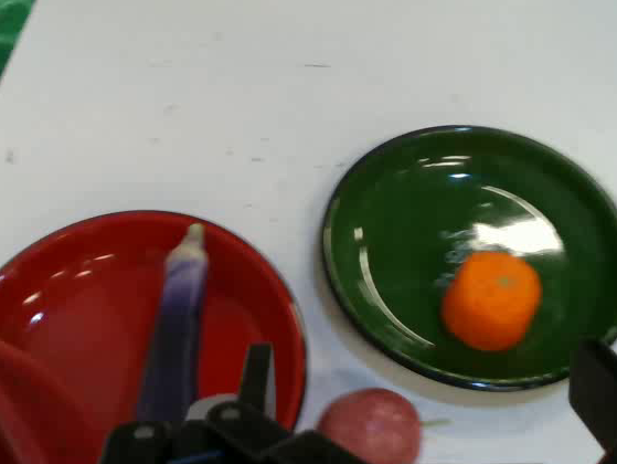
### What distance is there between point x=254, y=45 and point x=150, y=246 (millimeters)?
The distance is about 249 mm.

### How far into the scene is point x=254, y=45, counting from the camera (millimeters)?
Its depth is about 657 mm.

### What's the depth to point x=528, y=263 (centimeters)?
Estimated at 50.8 cm.

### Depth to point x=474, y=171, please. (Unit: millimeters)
552 mm.

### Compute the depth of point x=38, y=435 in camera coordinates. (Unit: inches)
Maybe 15.6 in.

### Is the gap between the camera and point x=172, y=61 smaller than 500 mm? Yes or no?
No

